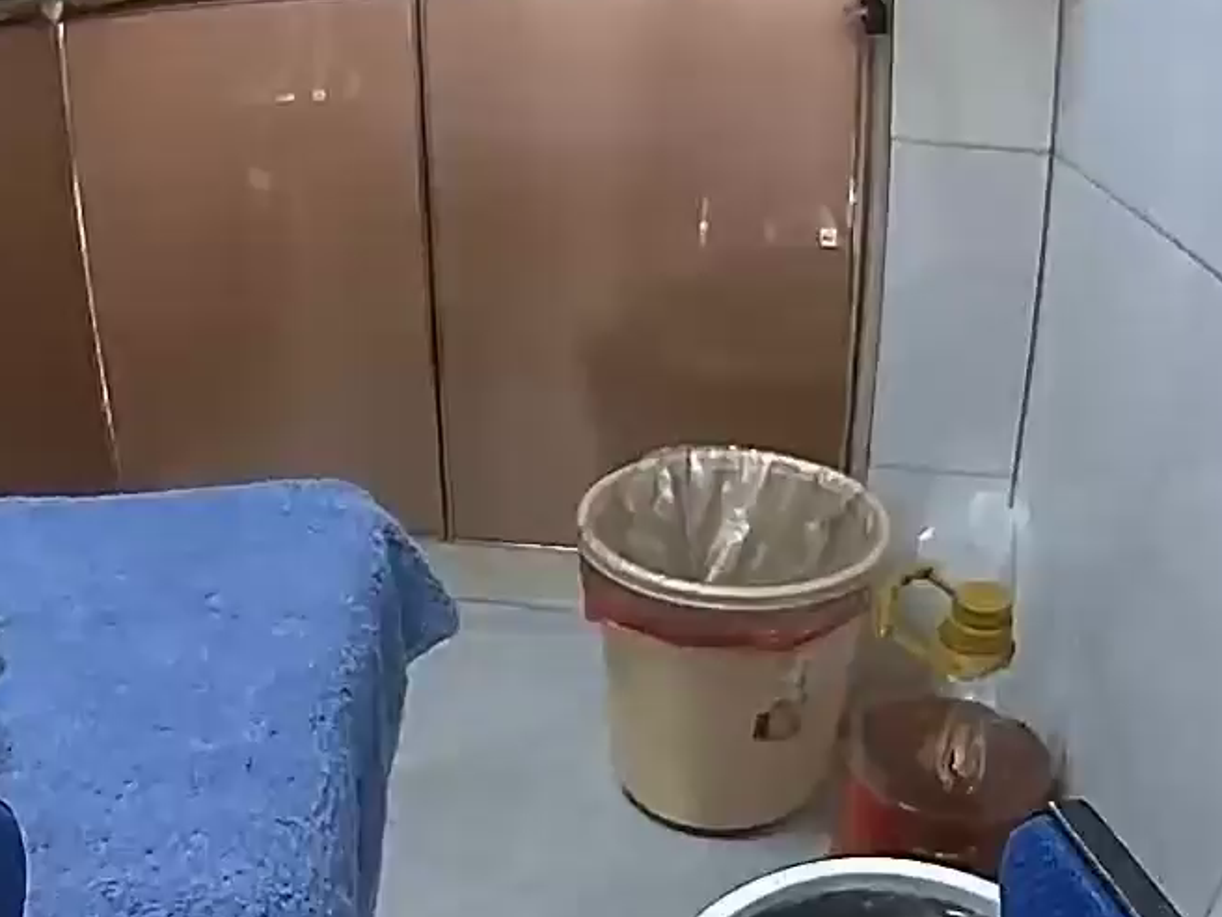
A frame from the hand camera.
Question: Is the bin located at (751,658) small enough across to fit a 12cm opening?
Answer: No.

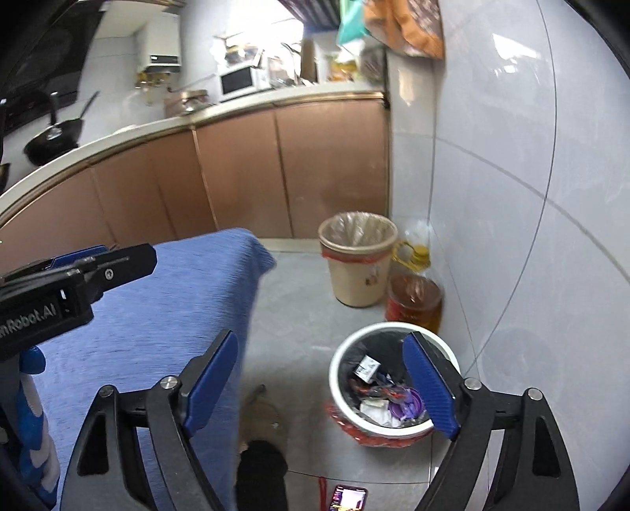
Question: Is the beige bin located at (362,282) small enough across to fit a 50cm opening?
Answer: Yes.

